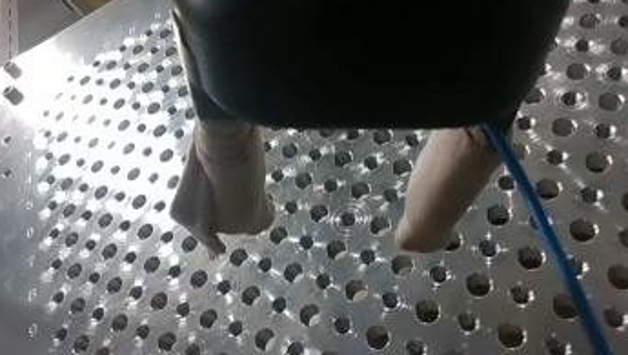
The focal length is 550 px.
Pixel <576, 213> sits 7.6 inches from the camera.
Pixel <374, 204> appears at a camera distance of 8.9 inches.
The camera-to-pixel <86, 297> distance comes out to 9.9 inches.
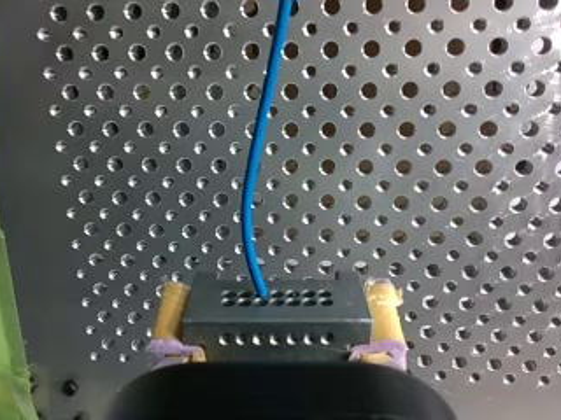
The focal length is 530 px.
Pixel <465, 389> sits 12.3 inches from the camera.
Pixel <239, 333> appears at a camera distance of 4.0 inches.
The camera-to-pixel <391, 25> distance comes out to 10.1 inches.
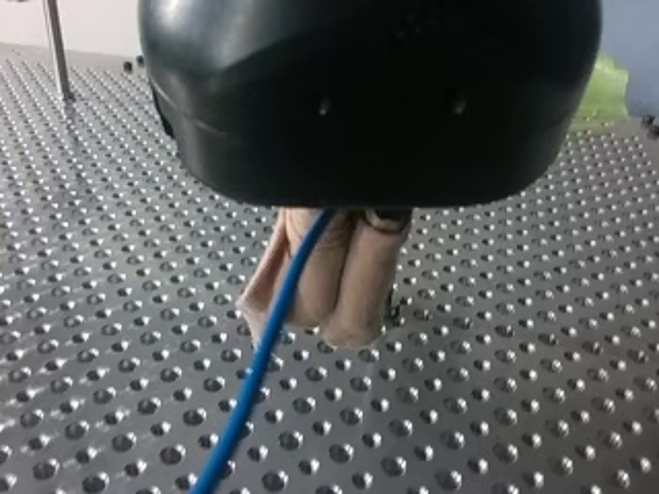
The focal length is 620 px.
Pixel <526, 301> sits 13.3 inches from the camera.
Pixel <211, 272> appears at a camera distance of 13.6 inches.
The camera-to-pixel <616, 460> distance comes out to 9.7 inches.
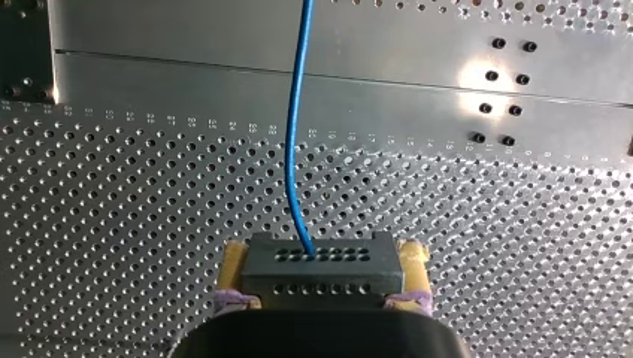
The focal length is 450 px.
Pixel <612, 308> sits 20.6 inches from the camera.
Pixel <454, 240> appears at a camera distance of 19.4 inches.
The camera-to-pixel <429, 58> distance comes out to 17.1 inches.
